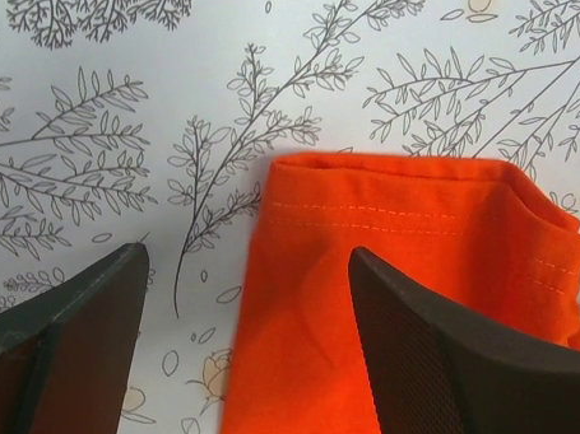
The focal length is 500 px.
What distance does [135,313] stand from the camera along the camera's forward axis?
140mm

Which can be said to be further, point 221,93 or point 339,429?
point 339,429

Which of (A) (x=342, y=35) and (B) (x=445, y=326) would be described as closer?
(B) (x=445, y=326)

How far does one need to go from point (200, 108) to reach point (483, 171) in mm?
97

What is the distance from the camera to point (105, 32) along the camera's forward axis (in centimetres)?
12.6

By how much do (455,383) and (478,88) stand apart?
11.5cm

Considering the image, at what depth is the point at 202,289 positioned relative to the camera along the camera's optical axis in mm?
160

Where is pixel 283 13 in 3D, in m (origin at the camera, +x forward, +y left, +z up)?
(0.137, 0.002, 0.057)

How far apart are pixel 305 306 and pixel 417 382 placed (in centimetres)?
8.1

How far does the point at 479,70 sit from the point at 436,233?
55 millimetres

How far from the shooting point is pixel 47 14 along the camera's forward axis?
0.120m

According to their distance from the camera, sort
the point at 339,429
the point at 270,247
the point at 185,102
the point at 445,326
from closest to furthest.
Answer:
the point at 445,326 → the point at 185,102 → the point at 270,247 → the point at 339,429

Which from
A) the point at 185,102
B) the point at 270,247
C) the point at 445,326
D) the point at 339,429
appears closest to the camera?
the point at 445,326

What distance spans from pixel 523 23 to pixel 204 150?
0.108 meters

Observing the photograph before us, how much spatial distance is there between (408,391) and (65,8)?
120 millimetres

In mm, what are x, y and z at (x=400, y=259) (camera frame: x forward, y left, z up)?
(175, -37, -14)

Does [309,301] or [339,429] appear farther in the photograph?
[339,429]

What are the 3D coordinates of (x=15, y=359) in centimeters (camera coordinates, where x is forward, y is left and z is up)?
(6.8, 3.8, -2.0)

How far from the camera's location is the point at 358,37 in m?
0.146

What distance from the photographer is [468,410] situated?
0.072 metres

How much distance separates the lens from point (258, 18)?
0.136 m

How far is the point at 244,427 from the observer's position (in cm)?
18.2

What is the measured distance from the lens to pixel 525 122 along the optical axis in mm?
173
